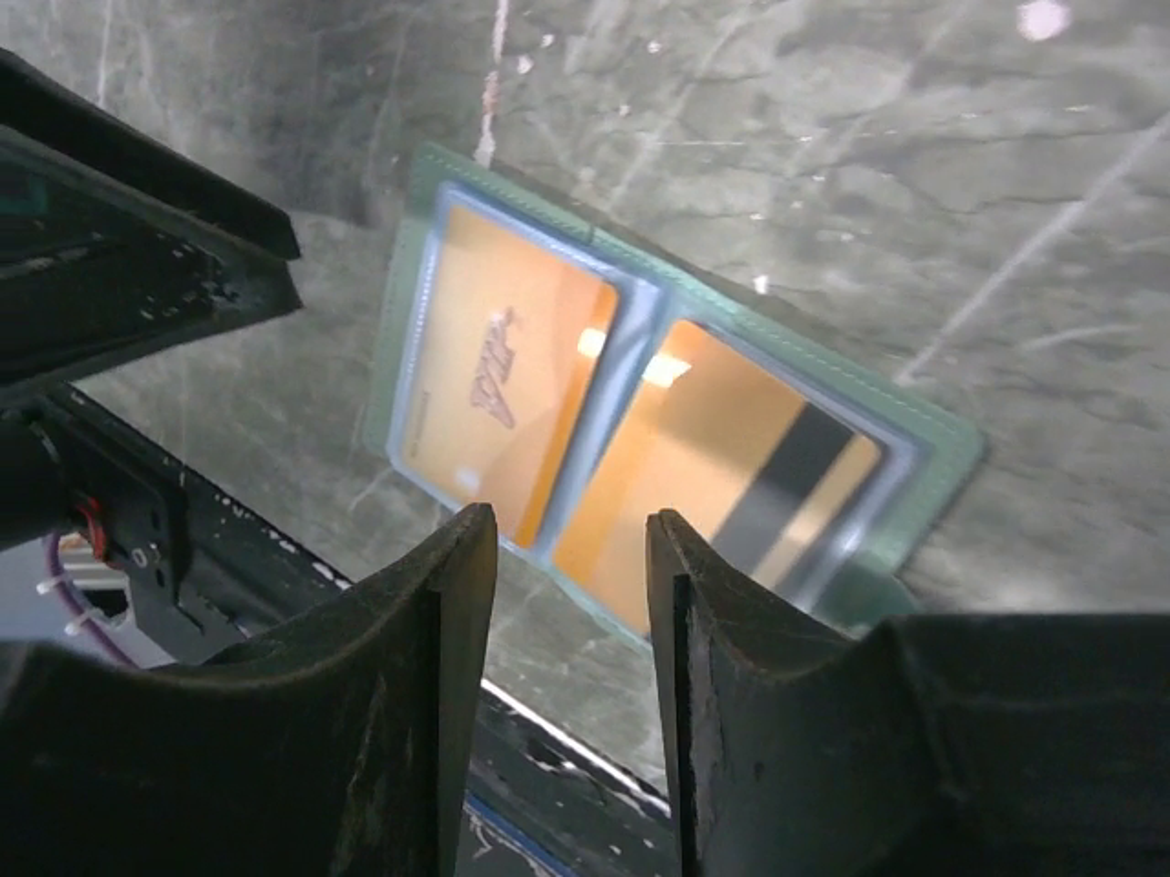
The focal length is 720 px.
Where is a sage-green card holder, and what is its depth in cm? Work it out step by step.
Pixel: (567, 382)
Edges: (384, 303), (901, 585)
Size in pixels = √((901 − 384)² + (585 − 303)²) = 589 px
Real size ≈ 16.8 cm
Distance = focal length × real size ÷ size in pixels = 720 × 16.8 ÷ 589 = 20.5 cm
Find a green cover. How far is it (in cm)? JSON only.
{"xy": [863, 594], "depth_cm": 16.9}
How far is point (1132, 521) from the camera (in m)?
0.14
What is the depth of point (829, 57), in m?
0.14
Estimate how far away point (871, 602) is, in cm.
16.9
